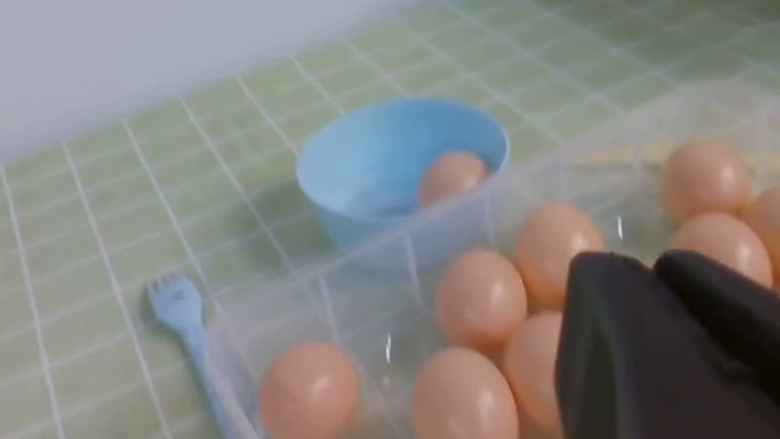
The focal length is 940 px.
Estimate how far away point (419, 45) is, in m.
0.737
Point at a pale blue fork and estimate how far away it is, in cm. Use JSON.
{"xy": [173, 297], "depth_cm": 52.0}
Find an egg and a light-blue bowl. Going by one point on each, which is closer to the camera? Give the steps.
Egg: at (465, 418), depth ≈ 37.0 cm
Light-blue bowl: at (363, 166), depth ≈ 58.4 cm
Depths: 37.0 < 58.4
Closer to the camera: egg
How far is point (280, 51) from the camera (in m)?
0.768
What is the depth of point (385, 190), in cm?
57.5
